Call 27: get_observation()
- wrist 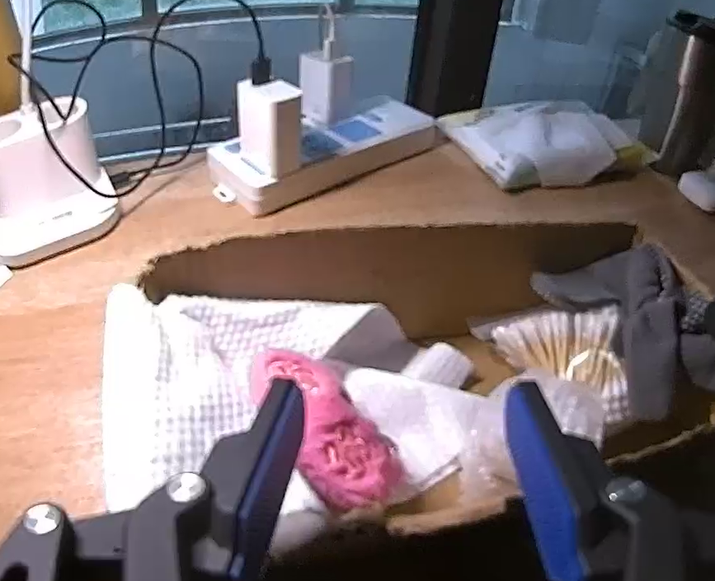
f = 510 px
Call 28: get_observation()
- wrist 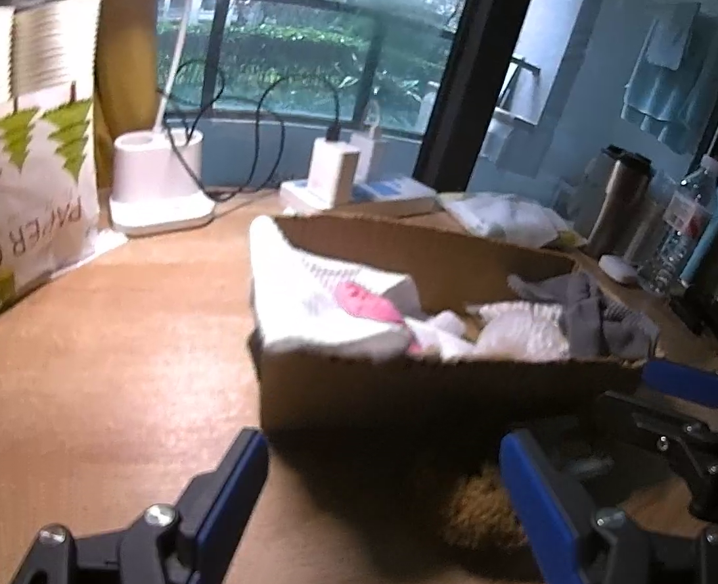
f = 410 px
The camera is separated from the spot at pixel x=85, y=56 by 20.3 cm.
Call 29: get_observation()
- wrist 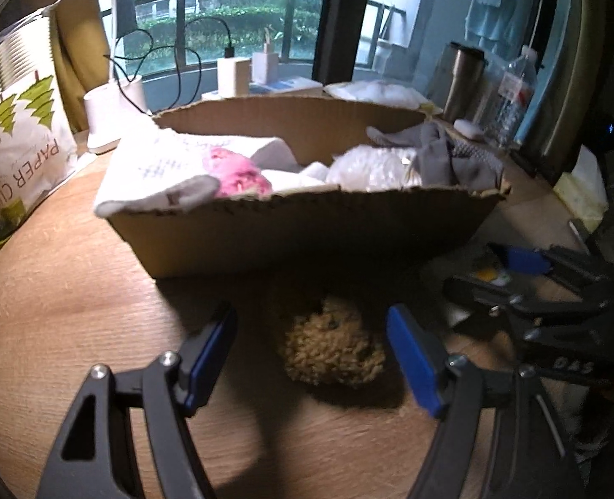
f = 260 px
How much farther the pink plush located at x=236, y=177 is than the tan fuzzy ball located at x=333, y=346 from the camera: 3.4 cm.
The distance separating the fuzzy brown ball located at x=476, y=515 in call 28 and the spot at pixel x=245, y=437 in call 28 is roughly 11.1 cm.
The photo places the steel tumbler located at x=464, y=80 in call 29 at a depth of 33.6 cm.
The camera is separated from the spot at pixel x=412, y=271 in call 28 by 29.3 cm.
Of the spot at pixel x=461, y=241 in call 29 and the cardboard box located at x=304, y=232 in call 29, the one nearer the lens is the cardboard box located at x=304, y=232 in call 29.
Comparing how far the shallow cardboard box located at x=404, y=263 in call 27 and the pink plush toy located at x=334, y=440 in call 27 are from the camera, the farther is the shallow cardboard box.
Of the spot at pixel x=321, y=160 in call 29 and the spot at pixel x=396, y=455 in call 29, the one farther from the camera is the spot at pixel x=321, y=160 in call 29.
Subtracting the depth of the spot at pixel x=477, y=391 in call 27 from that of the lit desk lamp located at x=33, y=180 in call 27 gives 5.0 cm.
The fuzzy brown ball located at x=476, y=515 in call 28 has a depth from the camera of 15.0 cm.
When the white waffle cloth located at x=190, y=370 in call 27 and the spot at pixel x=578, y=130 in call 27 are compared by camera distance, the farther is the spot at pixel x=578, y=130 in call 27.
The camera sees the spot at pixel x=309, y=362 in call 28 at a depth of 15.9 cm.
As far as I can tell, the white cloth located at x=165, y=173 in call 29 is 11.7 cm from the camera.
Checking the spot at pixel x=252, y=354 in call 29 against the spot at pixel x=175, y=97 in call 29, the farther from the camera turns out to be the spot at pixel x=175, y=97 in call 29.
